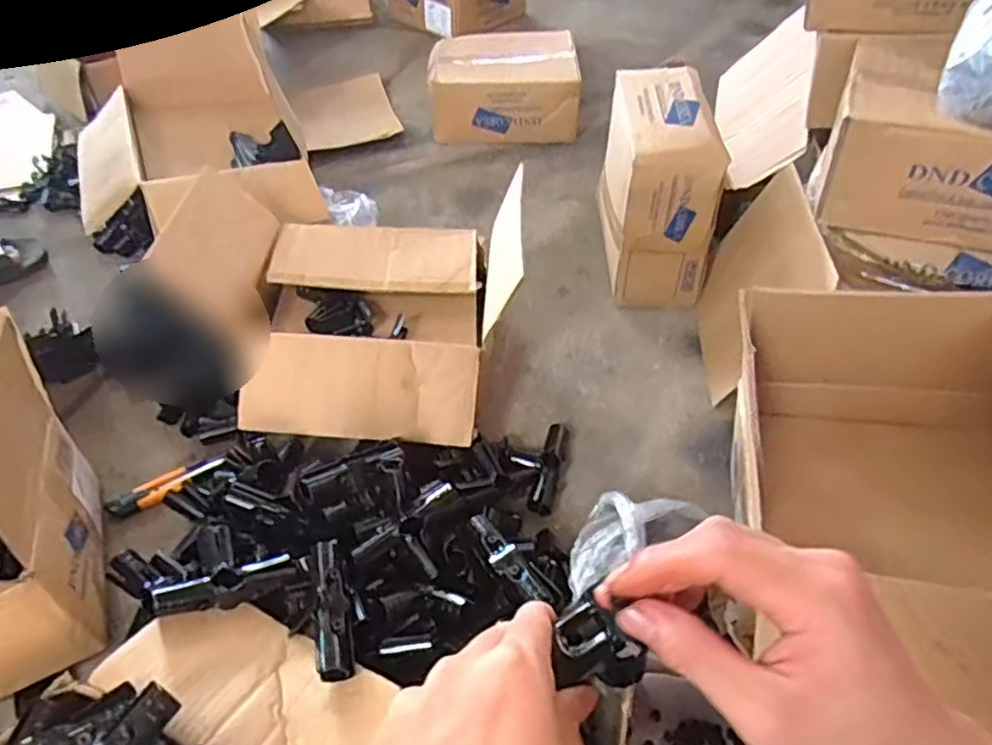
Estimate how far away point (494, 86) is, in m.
1.49
